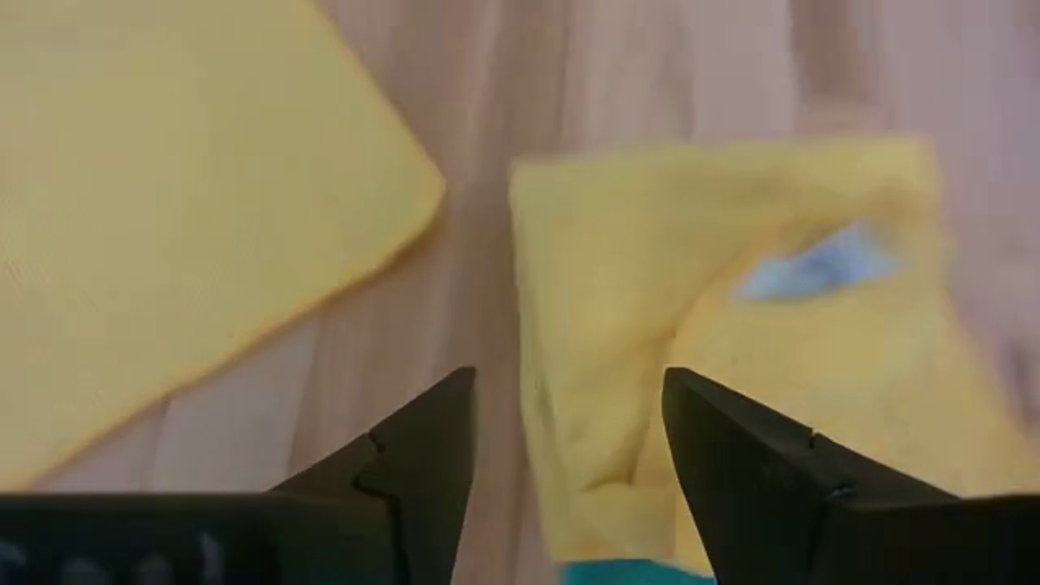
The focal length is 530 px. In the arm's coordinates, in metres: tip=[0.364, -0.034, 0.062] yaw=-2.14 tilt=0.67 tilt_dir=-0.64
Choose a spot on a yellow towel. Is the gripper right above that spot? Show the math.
Yellow towel: at (221, 184)
Going straight down, the gripper lands at: (543, 416)
Gap right in the picture ≈ -0.122 m
Gap up in the picture ≈ 0.086 m
Picture right, in the arm's axes = (cos(yaw), sin(yaw)) = (cos(-2.14), sin(-2.14)) = (-0.539, -0.842)
Picture up, in the arm's axes = (-sin(yaw), cos(yaw)) = (0.842, -0.539)
Move = gap right × picture right + gap up × picture up = -0.122 × (-0.539, -0.842) + 0.086 × (0.842, -0.539) = (0.138, 0.056) m
New position = tip + move = (0.364, -0.034) + (0.138, 0.056) = (0.502, 0.022) m
Length of the move = √(0.138² + 0.056²) = 0.149 m
Lined up (within 0.02 m)? 0.149 ≥ 0.02, so no
